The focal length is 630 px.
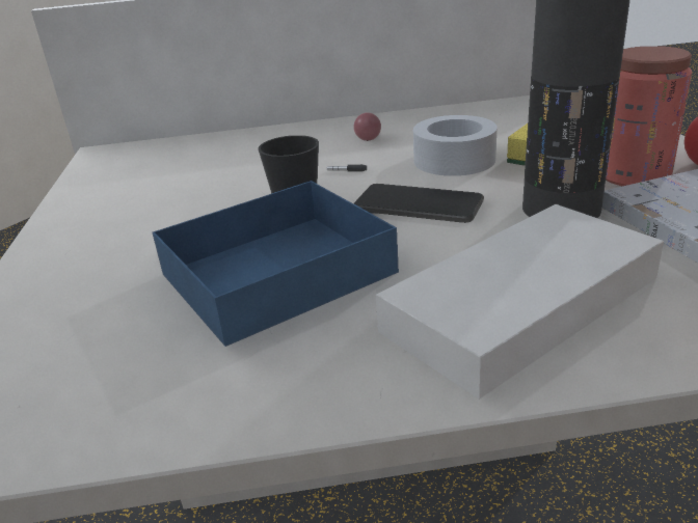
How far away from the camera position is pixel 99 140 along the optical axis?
108.6 centimetres

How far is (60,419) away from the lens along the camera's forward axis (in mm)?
494

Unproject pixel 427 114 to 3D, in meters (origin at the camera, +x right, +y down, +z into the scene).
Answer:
(0.136, -0.254, 1.098)

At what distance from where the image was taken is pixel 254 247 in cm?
71.3

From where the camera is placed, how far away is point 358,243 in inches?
23.71

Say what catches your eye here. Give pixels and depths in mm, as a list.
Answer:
- phone (421, 202): 769 mm
- cup (290, 165): 745 mm
- ball (367, 127): 975 mm

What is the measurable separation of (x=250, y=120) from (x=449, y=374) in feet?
2.419

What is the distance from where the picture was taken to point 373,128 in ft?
3.205

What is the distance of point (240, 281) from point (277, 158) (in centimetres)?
17.1

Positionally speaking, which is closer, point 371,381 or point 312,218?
point 371,381

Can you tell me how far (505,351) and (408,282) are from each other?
0.111 meters

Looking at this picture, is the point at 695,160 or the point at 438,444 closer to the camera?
the point at 438,444

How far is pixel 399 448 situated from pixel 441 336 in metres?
0.090

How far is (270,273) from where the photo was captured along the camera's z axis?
0.660 metres

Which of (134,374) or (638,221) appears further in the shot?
(638,221)

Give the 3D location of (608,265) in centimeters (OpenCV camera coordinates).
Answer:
(22.5, 0.3, 55.3)

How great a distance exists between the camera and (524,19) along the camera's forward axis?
3.553 feet

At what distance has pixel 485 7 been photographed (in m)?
1.065
